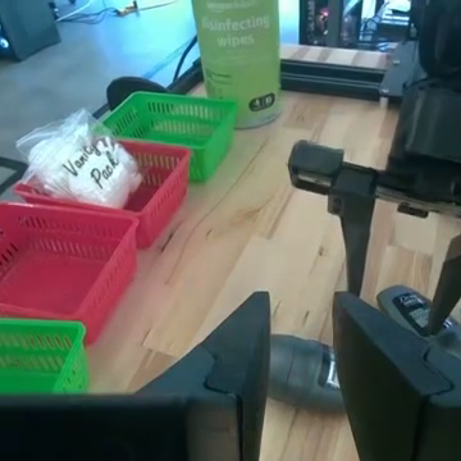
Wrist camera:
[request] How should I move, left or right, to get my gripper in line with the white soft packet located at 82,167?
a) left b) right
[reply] a) left
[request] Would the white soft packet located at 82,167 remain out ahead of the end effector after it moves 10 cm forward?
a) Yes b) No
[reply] a) Yes
